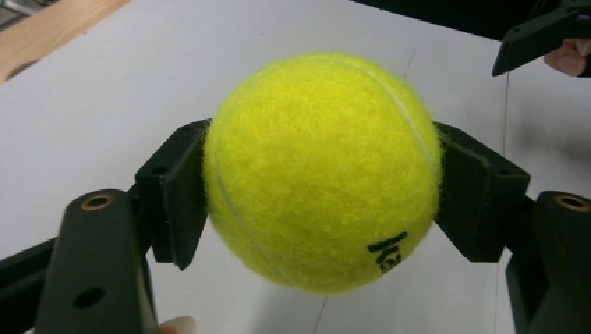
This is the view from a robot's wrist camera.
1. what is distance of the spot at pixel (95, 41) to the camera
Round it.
29 cm
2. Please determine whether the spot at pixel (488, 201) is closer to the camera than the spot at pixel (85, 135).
yep
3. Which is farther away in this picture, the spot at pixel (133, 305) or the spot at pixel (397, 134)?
the spot at pixel (397, 134)
